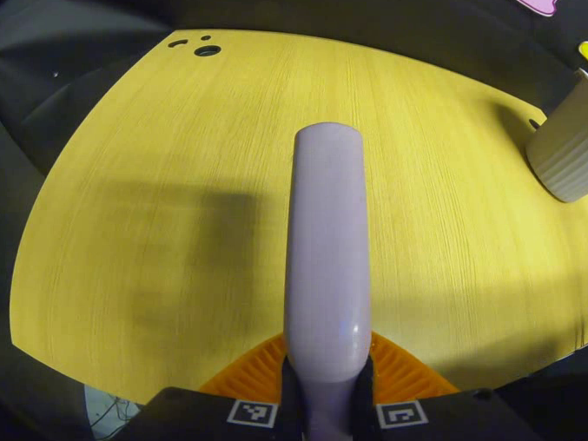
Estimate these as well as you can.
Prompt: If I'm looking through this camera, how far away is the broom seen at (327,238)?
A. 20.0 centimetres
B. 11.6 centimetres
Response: B

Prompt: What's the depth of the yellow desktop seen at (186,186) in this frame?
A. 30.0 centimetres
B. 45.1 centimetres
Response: A

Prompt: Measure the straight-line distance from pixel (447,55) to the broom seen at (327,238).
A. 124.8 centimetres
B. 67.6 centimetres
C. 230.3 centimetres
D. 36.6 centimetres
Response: B

